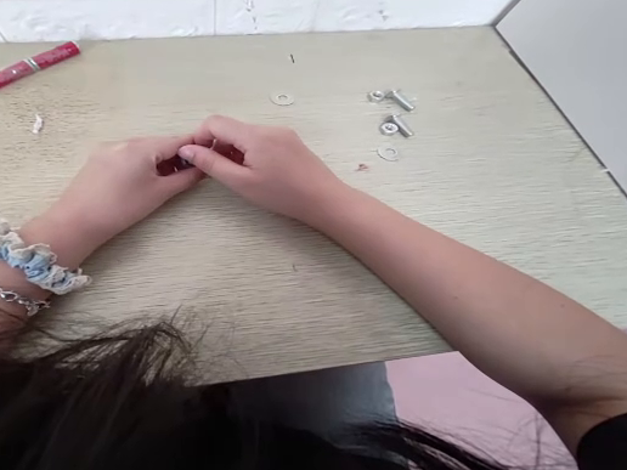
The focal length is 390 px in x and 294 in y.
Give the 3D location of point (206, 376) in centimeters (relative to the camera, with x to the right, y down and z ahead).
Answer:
(-6.7, 11.6, 24.0)

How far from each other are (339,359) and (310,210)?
0.424 feet

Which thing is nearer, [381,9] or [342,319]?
[342,319]

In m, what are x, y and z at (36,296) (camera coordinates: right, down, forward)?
(-0.162, 0.049, 0.202)

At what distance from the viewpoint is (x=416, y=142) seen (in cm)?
36.4

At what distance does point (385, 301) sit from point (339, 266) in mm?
44

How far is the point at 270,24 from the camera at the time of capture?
36.8 cm

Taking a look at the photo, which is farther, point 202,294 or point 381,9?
point 381,9

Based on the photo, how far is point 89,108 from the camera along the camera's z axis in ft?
0.961

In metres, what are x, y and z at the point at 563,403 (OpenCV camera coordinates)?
(0.133, 0.122, 0.257)

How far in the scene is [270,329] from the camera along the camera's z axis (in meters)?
0.263

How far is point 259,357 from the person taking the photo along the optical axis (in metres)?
0.255

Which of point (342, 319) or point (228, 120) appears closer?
point (228, 120)

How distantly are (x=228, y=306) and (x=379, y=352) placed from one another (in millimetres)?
107

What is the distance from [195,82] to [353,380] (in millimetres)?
436

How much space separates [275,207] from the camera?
0.255m

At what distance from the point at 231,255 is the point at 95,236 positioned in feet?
0.317

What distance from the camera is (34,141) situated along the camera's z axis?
10.61 inches

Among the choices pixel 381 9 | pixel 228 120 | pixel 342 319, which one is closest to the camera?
pixel 228 120

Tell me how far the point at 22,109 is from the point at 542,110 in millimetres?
483

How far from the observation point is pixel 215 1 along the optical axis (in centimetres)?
32.1

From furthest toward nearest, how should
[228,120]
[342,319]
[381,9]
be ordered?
[381,9]
[342,319]
[228,120]

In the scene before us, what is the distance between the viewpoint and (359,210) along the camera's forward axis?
252mm
